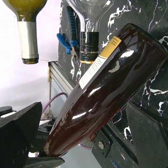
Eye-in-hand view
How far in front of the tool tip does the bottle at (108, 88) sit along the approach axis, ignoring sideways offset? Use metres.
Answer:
Approx. 0.037 m.
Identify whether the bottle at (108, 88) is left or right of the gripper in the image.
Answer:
I'd say right.
